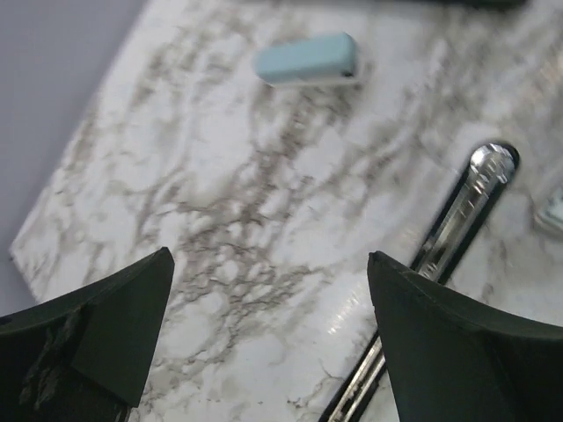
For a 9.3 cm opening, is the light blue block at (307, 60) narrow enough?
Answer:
yes
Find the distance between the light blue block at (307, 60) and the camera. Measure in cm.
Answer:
The light blue block at (307, 60) sits about 30.5 cm away.
